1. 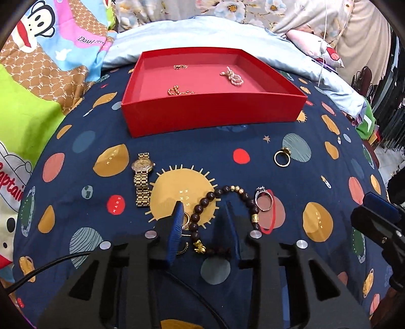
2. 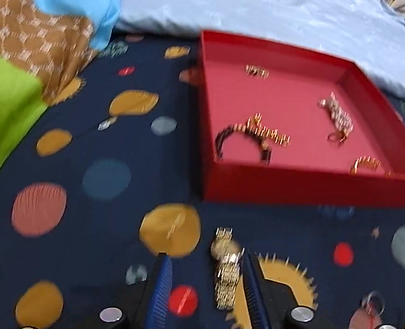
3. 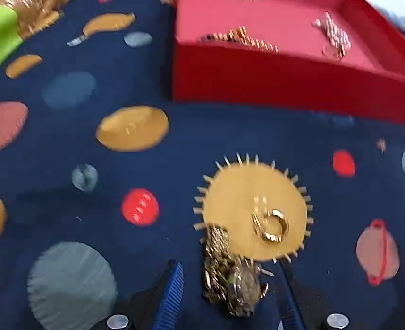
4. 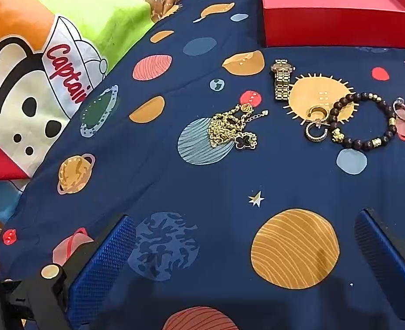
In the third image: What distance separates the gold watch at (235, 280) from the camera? Maybe 0.125 m.
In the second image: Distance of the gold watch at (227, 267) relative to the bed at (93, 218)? The distance is about 0.105 m.
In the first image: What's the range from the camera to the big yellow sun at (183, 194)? I'd estimate 0.138 m.
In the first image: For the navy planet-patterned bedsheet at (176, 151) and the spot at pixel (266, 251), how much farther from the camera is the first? Around 0.103 m deeper.
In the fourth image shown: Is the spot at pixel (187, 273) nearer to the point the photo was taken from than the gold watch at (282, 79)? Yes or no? Yes.
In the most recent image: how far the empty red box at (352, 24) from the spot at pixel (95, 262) I get 0.295 m.
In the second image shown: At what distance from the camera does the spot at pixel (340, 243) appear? 0.221 m from the camera.
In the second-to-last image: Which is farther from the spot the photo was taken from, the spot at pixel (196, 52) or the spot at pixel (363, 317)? The spot at pixel (196, 52), it's more distant.
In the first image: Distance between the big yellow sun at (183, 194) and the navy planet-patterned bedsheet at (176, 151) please Estimated: 0.050 m.
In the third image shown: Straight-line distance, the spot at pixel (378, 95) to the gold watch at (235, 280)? About 0.176 m apart.
